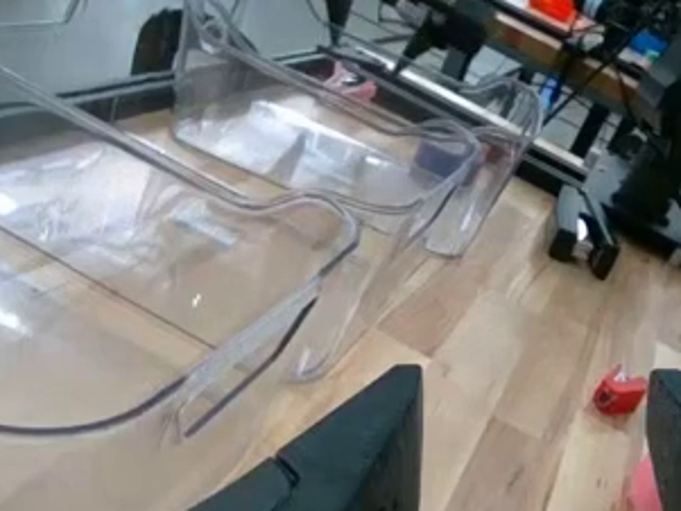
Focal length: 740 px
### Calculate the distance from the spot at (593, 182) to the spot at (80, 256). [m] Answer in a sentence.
The distance of the spot at (593, 182) from the spot at (80, 256) is about 0.521 m.

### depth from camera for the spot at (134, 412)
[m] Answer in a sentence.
The estimated depth of the spot at (134, 412) from the camera is 0.311 m.

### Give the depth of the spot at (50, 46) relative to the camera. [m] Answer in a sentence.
Seen from the camera, the spot at (50, 46) lies at a depth of 0.478 m.

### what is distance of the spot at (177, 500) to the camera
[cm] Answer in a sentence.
Measured from the camera, the spot at (177, 500) is 28.7 cm away.

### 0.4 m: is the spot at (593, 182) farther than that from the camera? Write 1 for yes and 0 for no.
1

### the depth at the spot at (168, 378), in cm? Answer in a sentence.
From the lens, the spot at (168, 378) is about 34.2 cm away.

